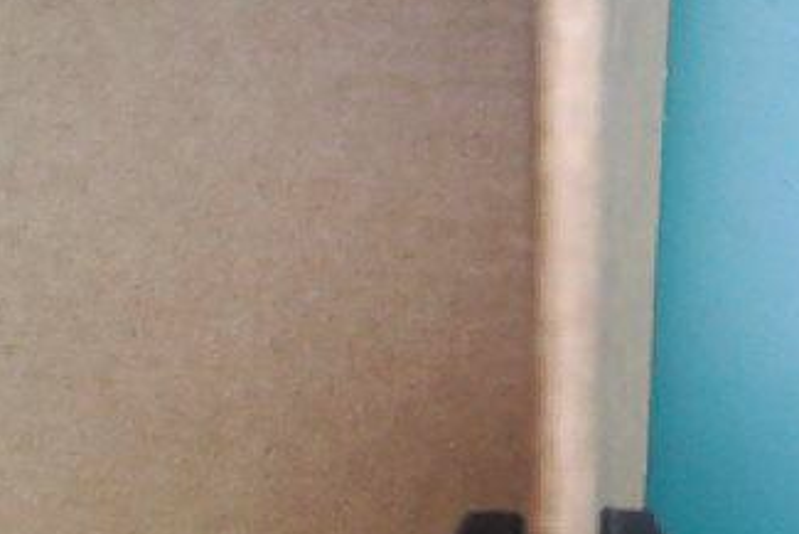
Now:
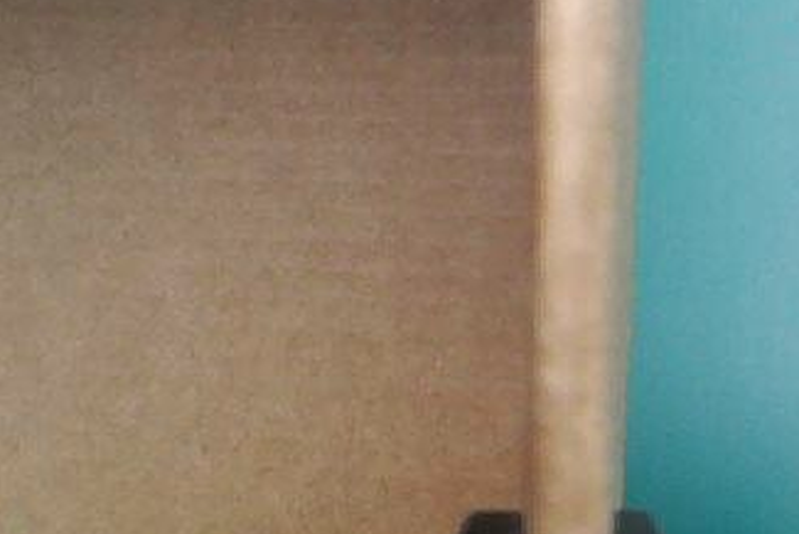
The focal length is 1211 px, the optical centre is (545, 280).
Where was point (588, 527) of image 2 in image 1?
moved
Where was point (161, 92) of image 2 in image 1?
out of view
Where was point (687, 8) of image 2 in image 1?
out of view
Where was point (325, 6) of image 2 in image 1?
out of view
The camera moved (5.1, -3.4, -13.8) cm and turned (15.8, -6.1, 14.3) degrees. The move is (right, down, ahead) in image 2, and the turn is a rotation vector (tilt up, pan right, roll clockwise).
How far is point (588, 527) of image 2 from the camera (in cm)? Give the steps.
Match in image 1: it moved, so can't triangulate
Depth by eye ≈ 8.1 cm
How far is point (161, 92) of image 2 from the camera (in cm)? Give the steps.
Match in image 1: out of view, so can't triangulate
Depth by eye ≈ 17.5 cm
